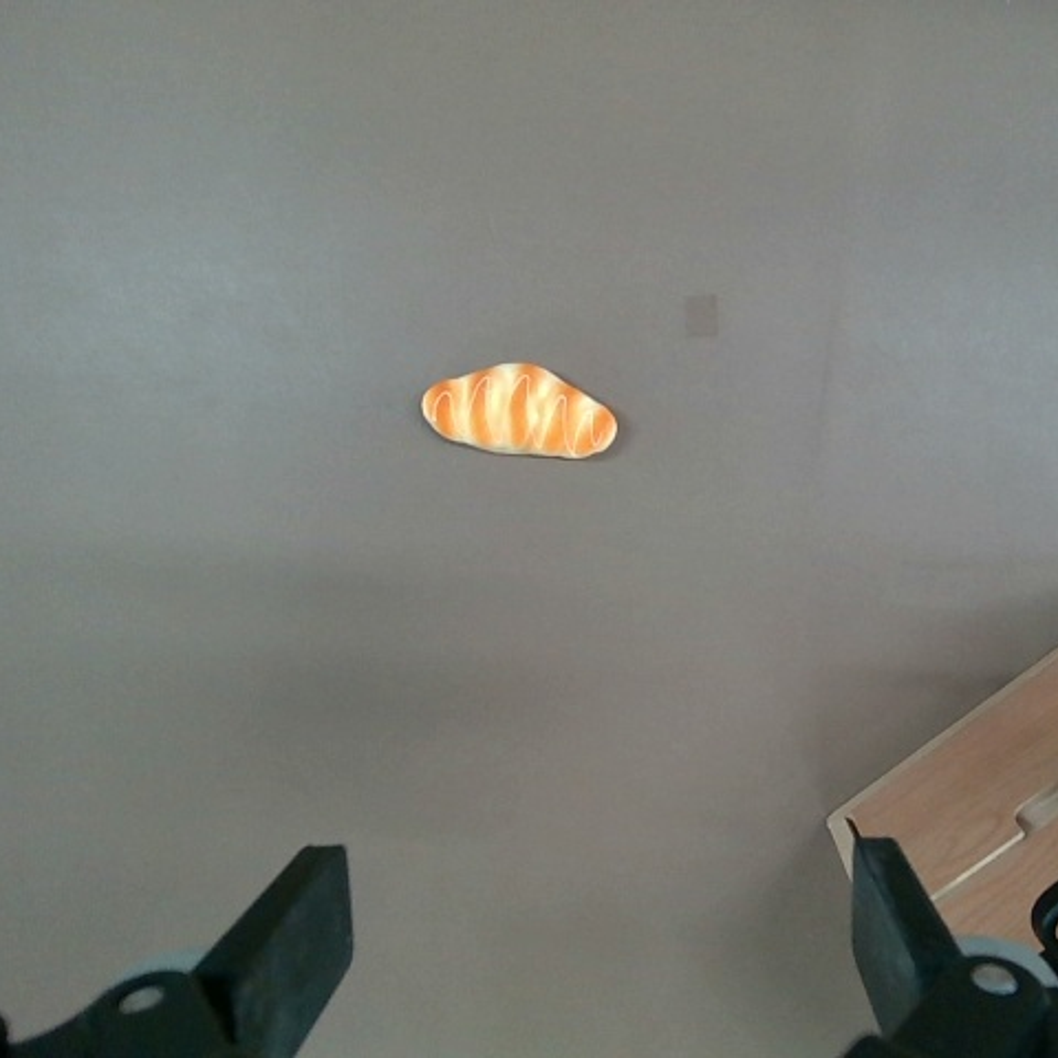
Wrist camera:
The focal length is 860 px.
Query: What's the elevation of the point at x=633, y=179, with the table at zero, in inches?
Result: 0.0
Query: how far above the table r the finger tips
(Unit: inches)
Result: 18.6
